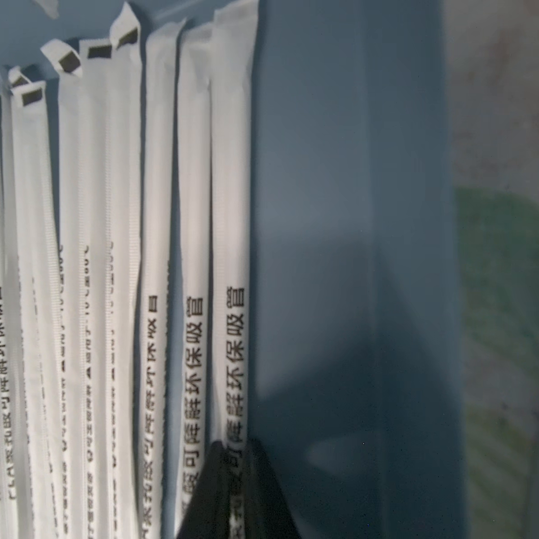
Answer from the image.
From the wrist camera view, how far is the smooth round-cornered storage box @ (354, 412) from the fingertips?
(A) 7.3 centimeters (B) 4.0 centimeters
(B)
